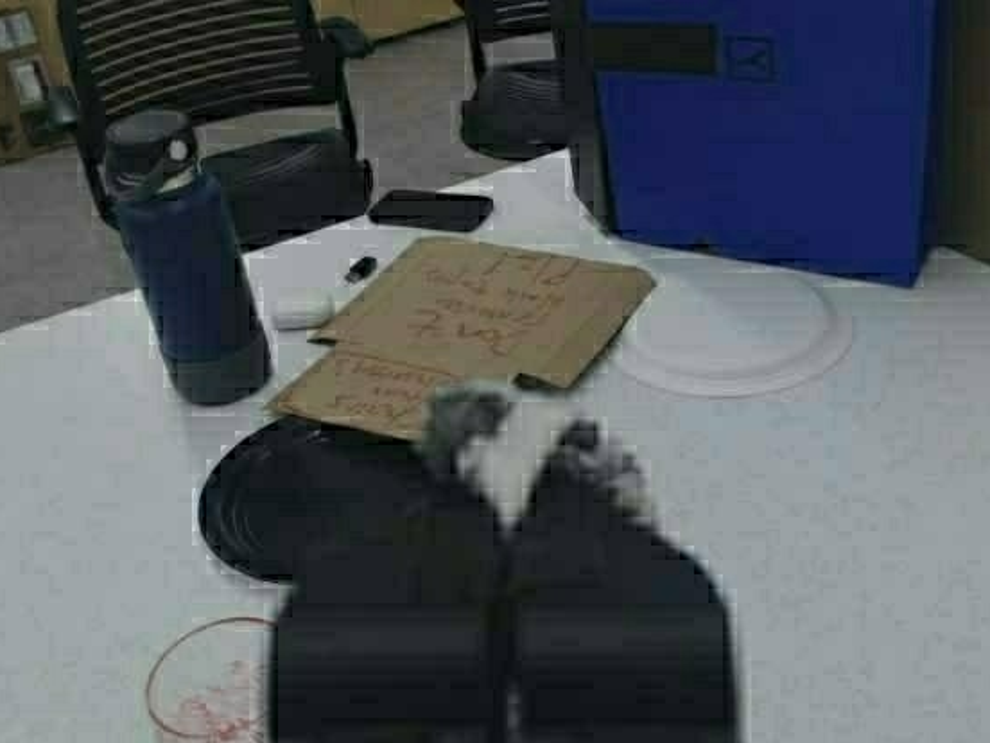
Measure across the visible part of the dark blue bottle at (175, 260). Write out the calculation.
Physical size ≈ 8.3 cm
Edges: (137, 273), (237, 240)
Size in pixels = √((237 − 137)² + (273 − 240)²) = 105 px
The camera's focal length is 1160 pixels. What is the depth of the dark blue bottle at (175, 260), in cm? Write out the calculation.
Distance from the camera = focal length × physical size ÷ size in pixels = 1160 × 8.3 ÷ 105 = 91.7 cm
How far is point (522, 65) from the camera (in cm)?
237.1
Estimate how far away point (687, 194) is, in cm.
105.9
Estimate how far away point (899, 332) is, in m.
0.968
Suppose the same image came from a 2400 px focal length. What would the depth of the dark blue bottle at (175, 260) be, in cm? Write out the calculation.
Distance from the camera = focal length × physical size ÷ size in pixels = 2400 × 8.3 ÷ 105 = 189.7 cm
